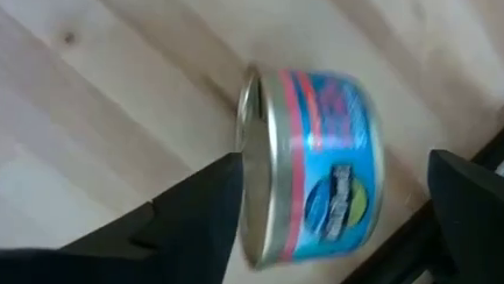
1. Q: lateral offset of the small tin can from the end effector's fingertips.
left by 1 cm
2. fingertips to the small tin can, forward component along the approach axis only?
around 1 cm
